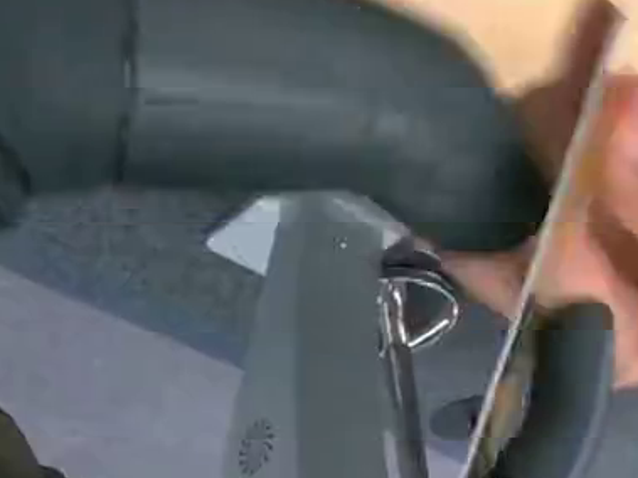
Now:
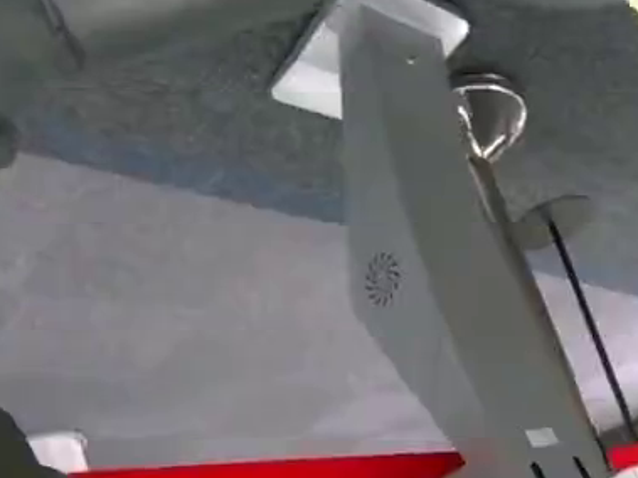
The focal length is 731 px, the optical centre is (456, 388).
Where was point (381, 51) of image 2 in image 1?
[315, 230]
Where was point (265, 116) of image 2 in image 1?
[198, 261]
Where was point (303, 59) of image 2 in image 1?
[243, 221]
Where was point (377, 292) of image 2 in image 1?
[248, 459]
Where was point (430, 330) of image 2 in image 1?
out of view
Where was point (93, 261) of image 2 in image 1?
out of view
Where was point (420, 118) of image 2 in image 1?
[337, 299]
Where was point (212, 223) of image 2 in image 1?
[126, 346]
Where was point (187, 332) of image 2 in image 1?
[79, 446]
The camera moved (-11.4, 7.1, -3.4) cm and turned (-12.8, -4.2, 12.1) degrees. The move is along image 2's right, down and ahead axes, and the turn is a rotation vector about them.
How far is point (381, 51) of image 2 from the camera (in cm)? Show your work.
Same point in image 1: (315, 230)
Lens distortion: small
With the camera's turn undone = (315, 230) rotated by (12.8, 4.2, -12.1) degrees = (312, 83)
Parallax in x = 312 - 381 = -69 px
Pixels from centre = 312 - 456 = -144 px
Depth = (focal length · move right - pixels from centre · move ahead) / parallax = (731 · (-11.4) - (-144) · (-3.4)) / (-69) = (-8333.4 - 489.6) / (-69) = -8823 / (-69) = 127.9 cm
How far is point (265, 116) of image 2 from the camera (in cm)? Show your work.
Same point in image 1: (198, 261)
Lens distortion: small
With the camera's turn undone = (198, 261) rotated by (12.8, 4.2, -12.1) degrees = (205, 145)
Parallax in x = 205 - 265 = -60 px
Pixels from centre = 205 - 456 = -251 px
Depth = (focal length · move right - pixels from centre · move ahead) / parallax = (731 · (-11.4) - (-251) · (-3.4)) / (-60) = (-8333.4 - 853.4) / (-60) = -9186.8 / (-60) = 153.1 cm
